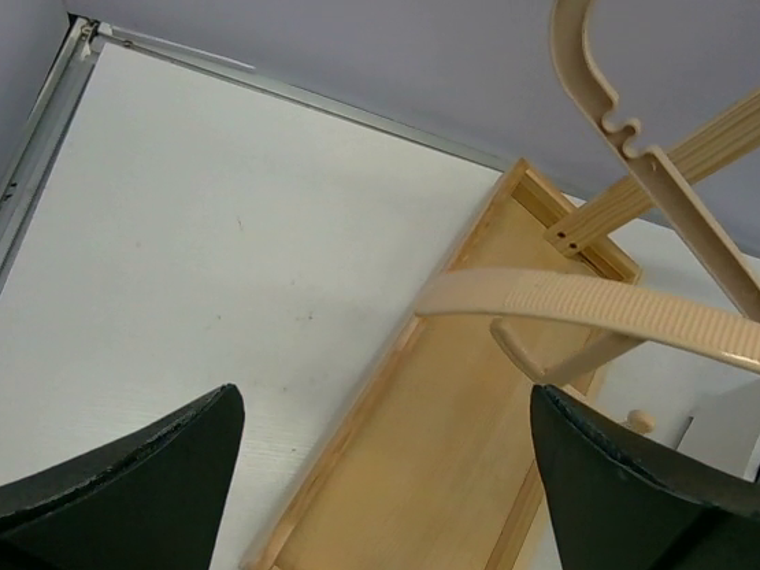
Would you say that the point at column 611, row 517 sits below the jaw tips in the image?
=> Yes
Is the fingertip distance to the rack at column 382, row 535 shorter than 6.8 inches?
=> No
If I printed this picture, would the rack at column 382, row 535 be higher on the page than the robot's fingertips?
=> No
